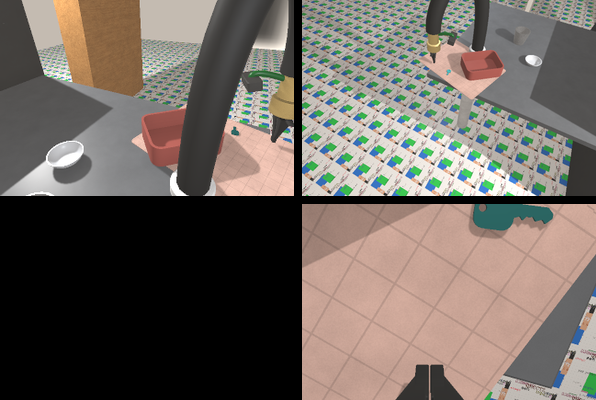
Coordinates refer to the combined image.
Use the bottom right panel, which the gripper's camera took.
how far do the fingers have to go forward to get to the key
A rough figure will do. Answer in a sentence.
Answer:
Ignoring sideways offset, the key is ahead of the fingertips along the approach axis by 9 mm.
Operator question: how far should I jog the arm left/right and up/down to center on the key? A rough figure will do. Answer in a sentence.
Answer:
The horizontal and vertical correction to target the key is 37 mm right and 83 mm up.
